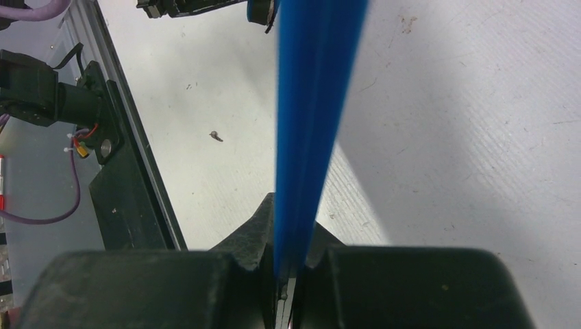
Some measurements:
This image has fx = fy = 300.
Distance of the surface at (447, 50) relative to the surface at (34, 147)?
Roughly 83.1 cm
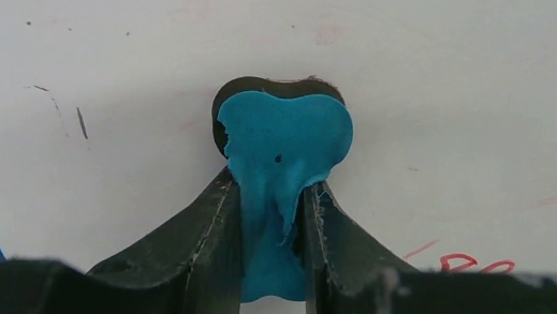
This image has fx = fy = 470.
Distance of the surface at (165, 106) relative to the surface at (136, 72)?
Roughly 1.3 cm
